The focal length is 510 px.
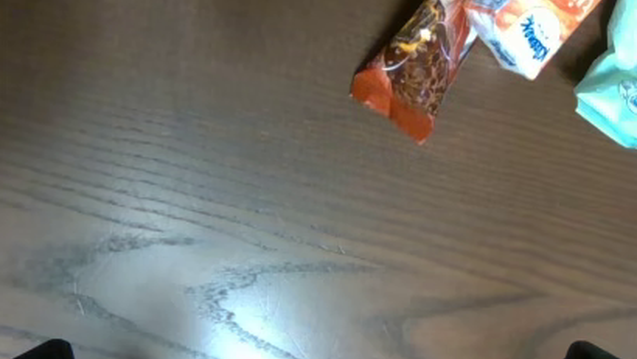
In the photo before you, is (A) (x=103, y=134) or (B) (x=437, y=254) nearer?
(A) (x=103, y=134)

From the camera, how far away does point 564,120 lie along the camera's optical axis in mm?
302

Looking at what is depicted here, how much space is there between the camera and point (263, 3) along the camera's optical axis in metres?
0.262

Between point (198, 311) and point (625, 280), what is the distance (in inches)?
10.97

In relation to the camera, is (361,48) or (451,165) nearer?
(361,48)

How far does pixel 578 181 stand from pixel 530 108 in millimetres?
59

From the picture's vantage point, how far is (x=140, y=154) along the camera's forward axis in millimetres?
270

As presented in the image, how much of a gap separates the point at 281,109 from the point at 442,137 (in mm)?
94

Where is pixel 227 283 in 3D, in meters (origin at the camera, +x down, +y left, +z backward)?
(0.061, 0.053, -0.294)

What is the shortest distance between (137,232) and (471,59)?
21.0 cm

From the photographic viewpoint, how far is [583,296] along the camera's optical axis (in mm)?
332

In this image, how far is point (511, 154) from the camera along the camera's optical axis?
30.2 cm

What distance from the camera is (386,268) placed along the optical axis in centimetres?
30.7

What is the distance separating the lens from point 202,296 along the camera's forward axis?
293mm

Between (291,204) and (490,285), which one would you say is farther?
(490,285)

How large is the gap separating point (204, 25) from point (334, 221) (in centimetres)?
12.9

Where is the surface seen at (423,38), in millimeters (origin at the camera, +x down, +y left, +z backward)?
(-69, -51, -247)

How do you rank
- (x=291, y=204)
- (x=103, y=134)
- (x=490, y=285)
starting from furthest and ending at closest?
(x=490, y=285) > (x=291, y=204) > (x=103, y=134)

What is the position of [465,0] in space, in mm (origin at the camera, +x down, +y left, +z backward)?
(-86, -71, -246)

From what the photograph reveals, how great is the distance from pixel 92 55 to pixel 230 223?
113 millimetres

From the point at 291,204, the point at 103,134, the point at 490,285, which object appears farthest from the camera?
the point at 490,285

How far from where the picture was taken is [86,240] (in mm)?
276

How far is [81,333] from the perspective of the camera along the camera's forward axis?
287 mm
